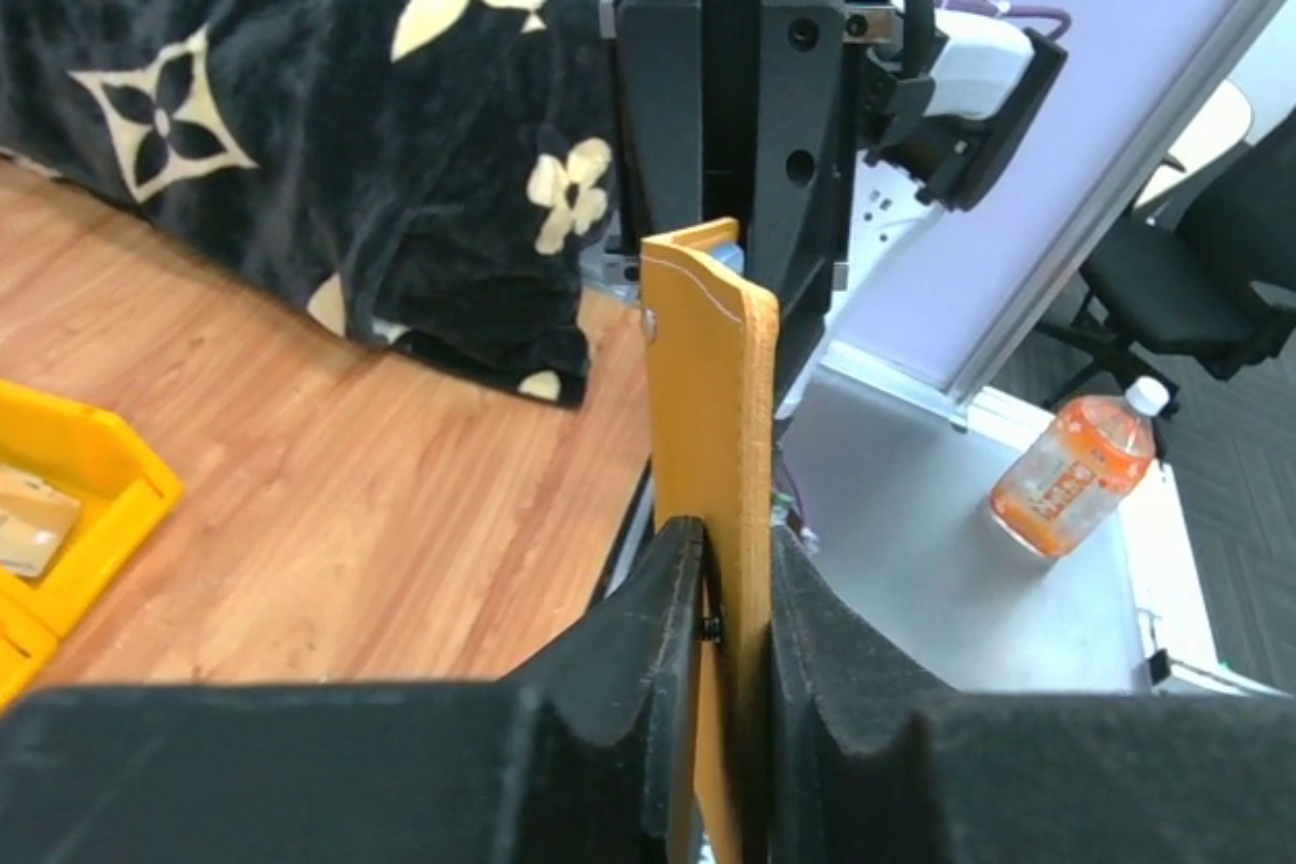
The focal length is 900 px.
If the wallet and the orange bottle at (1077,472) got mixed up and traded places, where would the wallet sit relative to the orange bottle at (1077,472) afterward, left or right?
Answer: right
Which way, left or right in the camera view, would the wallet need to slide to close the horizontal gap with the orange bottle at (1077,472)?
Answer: right
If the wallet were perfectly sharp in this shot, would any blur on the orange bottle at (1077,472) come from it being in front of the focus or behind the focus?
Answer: behind the focus
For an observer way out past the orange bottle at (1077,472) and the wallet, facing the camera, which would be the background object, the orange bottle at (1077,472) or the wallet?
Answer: the wallet
